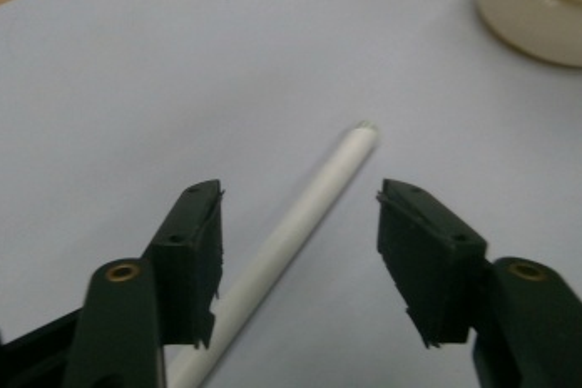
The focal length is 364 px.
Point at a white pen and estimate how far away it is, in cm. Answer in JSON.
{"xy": [303, 216], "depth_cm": 14.9}
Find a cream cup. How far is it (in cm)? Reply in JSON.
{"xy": [554, 24], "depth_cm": 16.5}
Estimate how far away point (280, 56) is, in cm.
20.4
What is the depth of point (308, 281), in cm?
14.9
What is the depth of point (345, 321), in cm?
14.1
